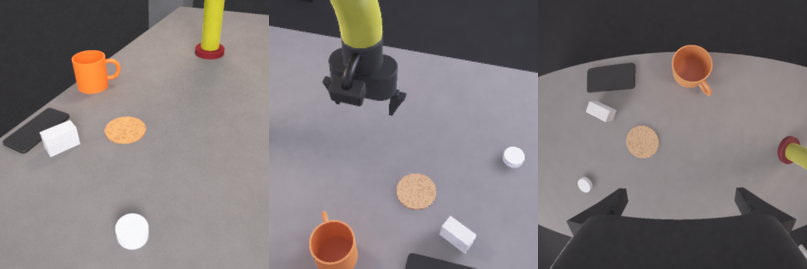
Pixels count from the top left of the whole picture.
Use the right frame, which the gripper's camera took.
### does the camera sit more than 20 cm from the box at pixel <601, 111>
yes

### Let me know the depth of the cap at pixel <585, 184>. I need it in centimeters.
approximately 43.2 cm

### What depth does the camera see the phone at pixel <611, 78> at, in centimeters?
approximately 38.0 cm

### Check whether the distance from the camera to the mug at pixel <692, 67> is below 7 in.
no

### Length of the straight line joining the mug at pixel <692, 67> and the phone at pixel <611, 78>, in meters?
approximately 0.215 m

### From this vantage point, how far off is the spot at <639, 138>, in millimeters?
approximately 411 mm

